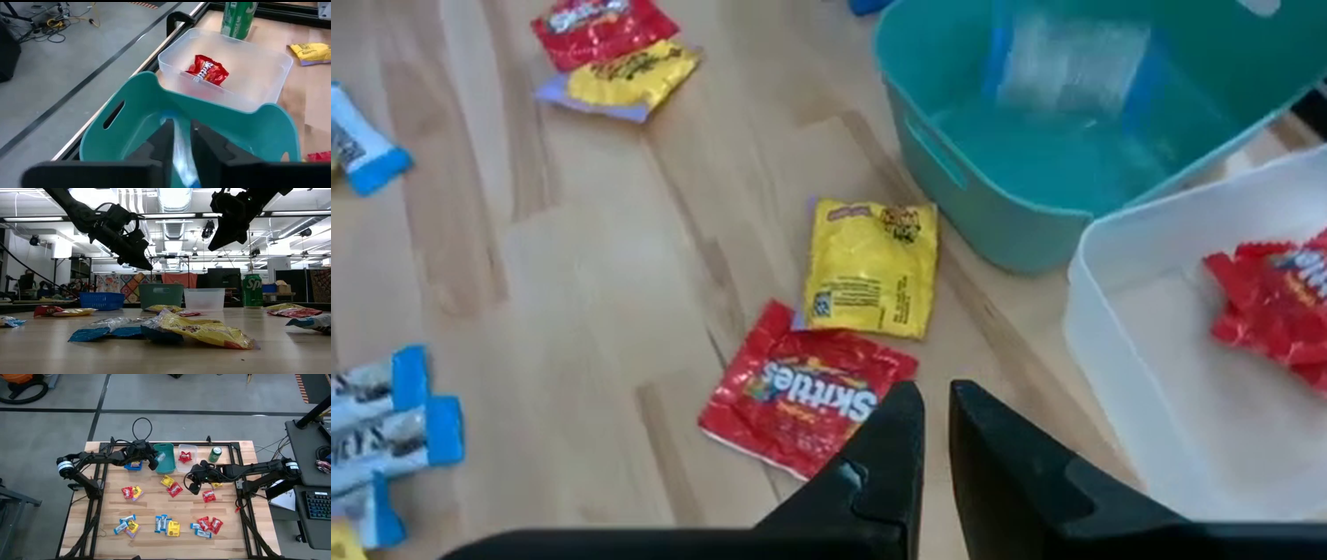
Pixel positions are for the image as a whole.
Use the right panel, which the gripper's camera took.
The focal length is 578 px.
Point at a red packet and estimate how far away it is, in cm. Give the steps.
Location: (803, 392)
Endpoints: (772, 464), (839, 331)
Apparent size = sqrt((839 - 772)**2 + (464 - 331)**2) = 149 px
Real size ~ 6.9 cm
Depth = focal length * real size / apparent size = 578 * 6.9 / 149 = 26.8 cm
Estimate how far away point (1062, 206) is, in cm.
31.3
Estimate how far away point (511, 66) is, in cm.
37.5
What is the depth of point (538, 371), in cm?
28.4
